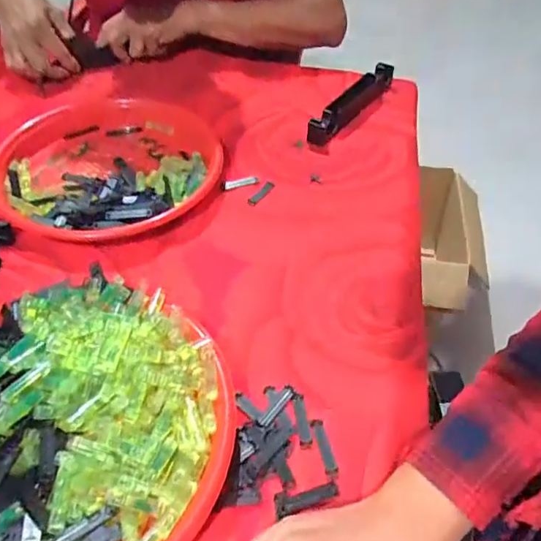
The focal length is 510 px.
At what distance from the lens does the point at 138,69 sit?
81.9 centimetres

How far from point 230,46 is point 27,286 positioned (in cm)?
47.5

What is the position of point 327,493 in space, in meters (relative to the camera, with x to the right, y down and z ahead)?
(0.040, 0.159, 0.366)

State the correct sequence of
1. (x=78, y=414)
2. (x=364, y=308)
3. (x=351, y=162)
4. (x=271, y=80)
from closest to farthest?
(x=78, y=414) < (x=364, y=308) < (x=351, y=162) < (x=271, y=80)

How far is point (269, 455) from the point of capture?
1.256ft

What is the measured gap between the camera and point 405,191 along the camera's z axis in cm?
61.4

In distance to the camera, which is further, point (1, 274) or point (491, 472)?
point (1, 274)

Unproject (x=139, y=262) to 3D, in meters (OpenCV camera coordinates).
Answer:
(-0.130, -0.008, 0.507)

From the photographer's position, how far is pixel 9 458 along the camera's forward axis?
34.5cm

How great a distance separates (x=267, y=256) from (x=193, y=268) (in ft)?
0.25

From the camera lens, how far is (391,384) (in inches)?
17.03

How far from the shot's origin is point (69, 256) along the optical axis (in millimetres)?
504

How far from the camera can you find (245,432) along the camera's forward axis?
1.290ft

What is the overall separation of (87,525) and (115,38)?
649mm

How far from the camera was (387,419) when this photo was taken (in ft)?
1.34

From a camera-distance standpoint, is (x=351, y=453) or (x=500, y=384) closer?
(x=500, y=384)

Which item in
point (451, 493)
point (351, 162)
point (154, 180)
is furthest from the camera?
point (351, 162)

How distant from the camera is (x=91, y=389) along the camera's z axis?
375mm

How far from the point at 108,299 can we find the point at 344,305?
0.704 ft

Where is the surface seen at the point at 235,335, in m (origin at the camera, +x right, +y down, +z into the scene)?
(-0.031, 0.058, 0.461)

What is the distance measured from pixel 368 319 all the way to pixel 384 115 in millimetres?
359

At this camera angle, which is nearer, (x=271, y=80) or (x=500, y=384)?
(x=500, y=384)

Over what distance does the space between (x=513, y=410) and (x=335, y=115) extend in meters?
0.47
